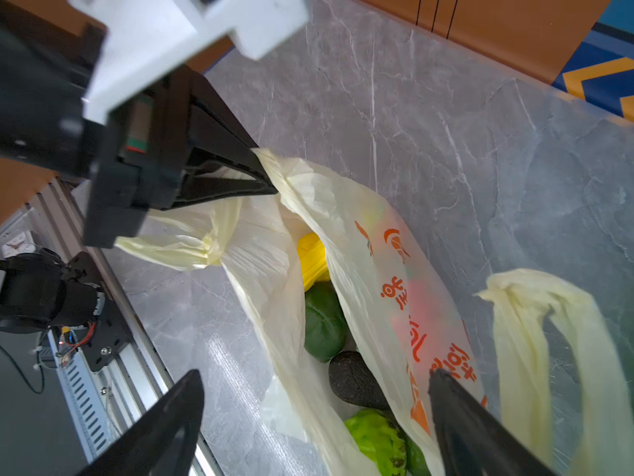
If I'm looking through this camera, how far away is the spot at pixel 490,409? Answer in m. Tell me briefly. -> Approximately 0.310 m.
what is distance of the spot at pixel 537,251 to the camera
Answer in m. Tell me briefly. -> Close to 0.353 m.
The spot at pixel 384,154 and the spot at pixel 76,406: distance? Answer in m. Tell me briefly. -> About 0.596 m, straight-line.
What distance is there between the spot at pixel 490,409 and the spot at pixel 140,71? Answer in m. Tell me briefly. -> Around 0.414 m.
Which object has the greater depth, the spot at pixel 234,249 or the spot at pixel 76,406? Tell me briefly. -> The spot at pixel 76,406, I'd say.
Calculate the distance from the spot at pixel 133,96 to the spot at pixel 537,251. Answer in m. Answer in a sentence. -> I get 0.446 m.
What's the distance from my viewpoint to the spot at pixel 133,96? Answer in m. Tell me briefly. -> 0.111 m.
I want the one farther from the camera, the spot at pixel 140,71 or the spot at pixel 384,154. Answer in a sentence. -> The spot at pixel 384,154 is deeper.
